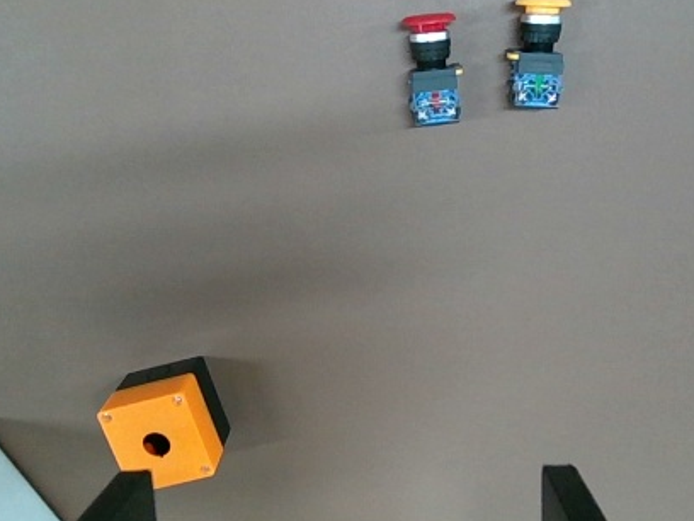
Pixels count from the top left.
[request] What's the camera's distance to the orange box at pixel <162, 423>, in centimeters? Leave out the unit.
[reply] 52.4
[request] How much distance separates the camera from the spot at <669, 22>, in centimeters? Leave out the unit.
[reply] 46.9
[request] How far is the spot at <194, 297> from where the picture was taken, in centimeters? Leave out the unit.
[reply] 55.8
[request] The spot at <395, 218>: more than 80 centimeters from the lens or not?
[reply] No.
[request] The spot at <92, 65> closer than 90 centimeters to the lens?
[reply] Yes.
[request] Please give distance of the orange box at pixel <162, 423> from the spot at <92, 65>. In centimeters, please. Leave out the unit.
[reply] 27.7
